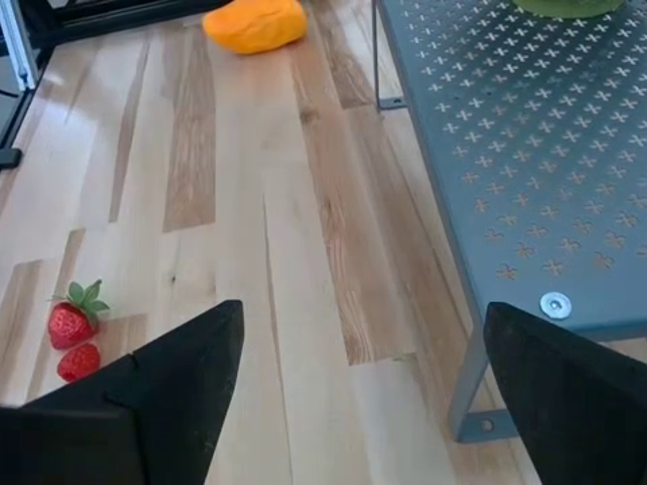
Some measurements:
* **lateral correction for the larger strawberry at (73, 317):** Left by 7 inches.
* **jaw tips to the larger strawberry at (73, 317) forward along the tool axis:** 7 inches.
